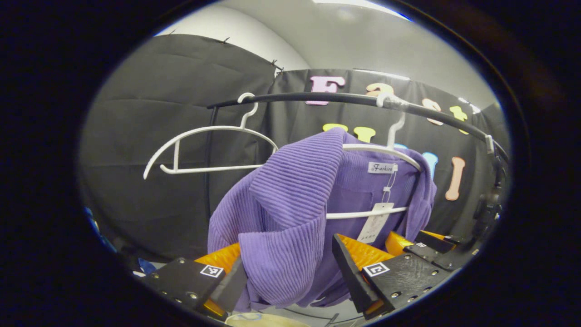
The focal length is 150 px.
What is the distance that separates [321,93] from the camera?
0.696 feet

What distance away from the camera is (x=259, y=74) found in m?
1.015

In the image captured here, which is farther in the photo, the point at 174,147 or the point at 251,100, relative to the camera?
the point at 174,147

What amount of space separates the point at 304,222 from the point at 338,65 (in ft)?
10.749

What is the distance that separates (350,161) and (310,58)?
304.7cm

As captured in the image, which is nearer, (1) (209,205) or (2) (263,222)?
(2) (263,222)

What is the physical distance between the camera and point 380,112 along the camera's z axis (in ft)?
2.533

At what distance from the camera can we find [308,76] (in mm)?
1019

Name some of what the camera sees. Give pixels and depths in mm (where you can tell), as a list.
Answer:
- purple garment (290,218): 100 mm
- white hanger (386,149)

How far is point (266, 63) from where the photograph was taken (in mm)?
1048

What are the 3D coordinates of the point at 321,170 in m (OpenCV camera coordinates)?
(0.023, 0.004, 0.108)

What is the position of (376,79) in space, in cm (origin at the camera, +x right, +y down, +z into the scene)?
(66.5, -75.8, 79.0)

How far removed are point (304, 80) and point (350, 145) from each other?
1.191m

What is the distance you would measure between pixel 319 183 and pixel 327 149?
34 millimetres

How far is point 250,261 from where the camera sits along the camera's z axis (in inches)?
3.35

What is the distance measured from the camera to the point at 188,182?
702 mm

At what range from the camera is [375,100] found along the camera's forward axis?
17.0cm

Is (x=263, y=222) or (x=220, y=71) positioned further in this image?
(x=220, y=71)
